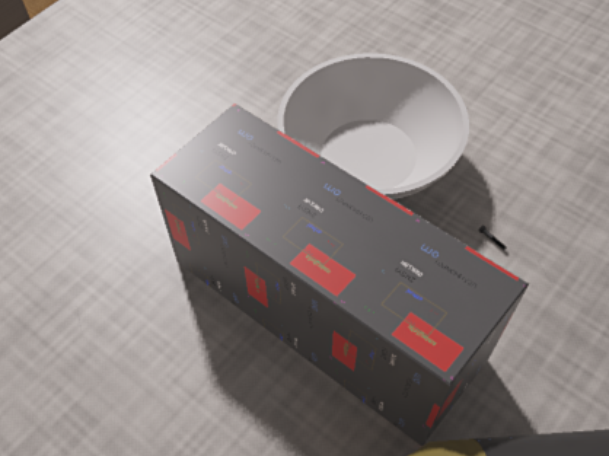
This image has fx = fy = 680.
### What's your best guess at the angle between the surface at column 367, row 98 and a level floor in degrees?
46

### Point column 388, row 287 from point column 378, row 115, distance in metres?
0.19

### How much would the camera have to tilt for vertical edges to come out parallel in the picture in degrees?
55

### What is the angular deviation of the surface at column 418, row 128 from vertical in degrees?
47

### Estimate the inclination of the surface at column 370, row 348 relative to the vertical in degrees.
0

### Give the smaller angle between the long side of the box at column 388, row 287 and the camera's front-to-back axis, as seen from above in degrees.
50

